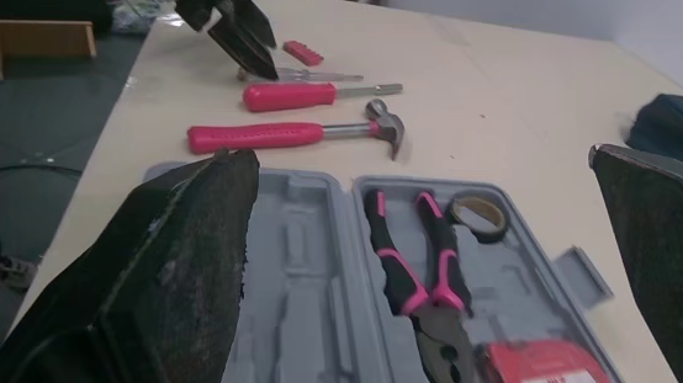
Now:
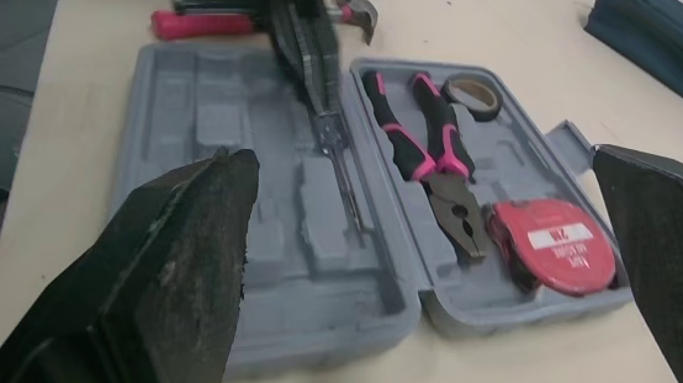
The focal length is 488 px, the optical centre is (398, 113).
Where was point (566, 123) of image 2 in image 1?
[574, 249]
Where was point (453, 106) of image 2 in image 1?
[455, 228]
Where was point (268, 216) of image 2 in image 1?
[243, 355]
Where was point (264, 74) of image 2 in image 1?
[268, 194]
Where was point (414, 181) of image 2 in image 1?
[403, 316]
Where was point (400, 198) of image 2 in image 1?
[384, 337]
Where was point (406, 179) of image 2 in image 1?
[394, 313]
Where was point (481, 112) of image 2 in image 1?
[486, 234]
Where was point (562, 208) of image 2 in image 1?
[565, 352]
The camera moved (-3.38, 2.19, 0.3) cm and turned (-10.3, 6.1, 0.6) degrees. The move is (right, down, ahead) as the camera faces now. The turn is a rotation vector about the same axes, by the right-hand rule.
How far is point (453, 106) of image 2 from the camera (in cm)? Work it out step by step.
In image 1: (455, 228)
Lens distortion: small
With the camera's turn undone = (455, 228) rotated by (10.3, -6.1, -0.6) degrees = (403, 137)
Parallax in x = 403 - 453 = -50 px
Pixels from centre = 403 - 398 = 5 px
Depth = (focal length · move right - pixels from centre · move ahead) / parallax = (488 · (-3.38) - 5 · 0.3) / (-50) = (-1649.44 - 1.5) / (-50) = -1650.94 / (-50) = 33.0 cm
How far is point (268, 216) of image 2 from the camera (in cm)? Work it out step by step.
In image 1: (243, 355)
Lens distortion: small
With the camera's turn undone = (243, 355) rotated by (10.3, -6.1, -0.6) degrees = (199, 262)
Parallax in x = 199 - 268 = -69 px
Pixels from centre = 199 - 398 = -199 px
Depth = (focal length · move right - pixels from centre · move ahead) / parallax = (488 · (-3.38) - (-199) · 0.3) / (-69) = (-1649.44 - (-59.7)) / (-69) = -1589.74 / (-69) = 23.0 cm
